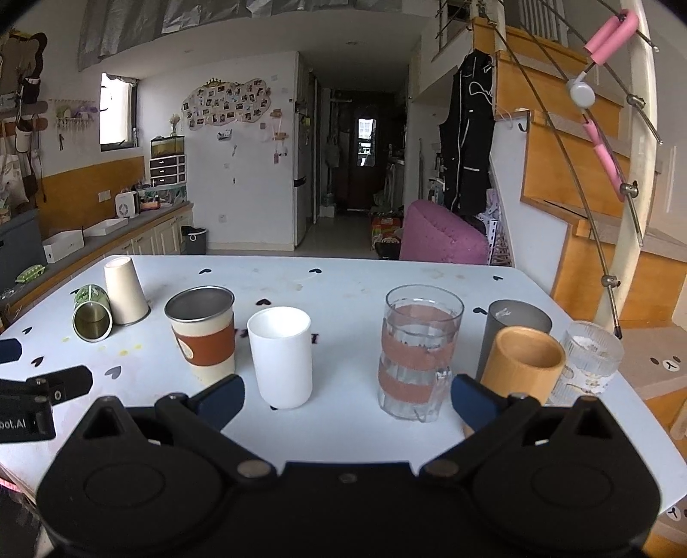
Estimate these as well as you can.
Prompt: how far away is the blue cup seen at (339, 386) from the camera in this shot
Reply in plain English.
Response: I can't tell, because I don't see any blue cup.

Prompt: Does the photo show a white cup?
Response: yes

